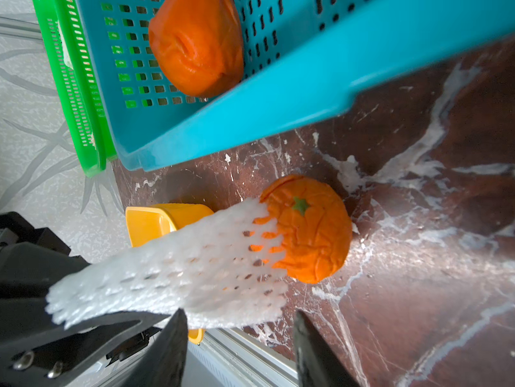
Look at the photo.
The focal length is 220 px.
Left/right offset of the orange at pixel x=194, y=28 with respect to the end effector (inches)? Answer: Left by 1.2 inches
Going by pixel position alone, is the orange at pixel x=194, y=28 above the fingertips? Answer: Yes
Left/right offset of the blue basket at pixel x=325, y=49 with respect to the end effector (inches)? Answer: Right by 0.7 inches
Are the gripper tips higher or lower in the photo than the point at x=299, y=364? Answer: Higher
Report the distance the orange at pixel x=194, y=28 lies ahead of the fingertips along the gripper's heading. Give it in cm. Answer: 11.4 centimeters
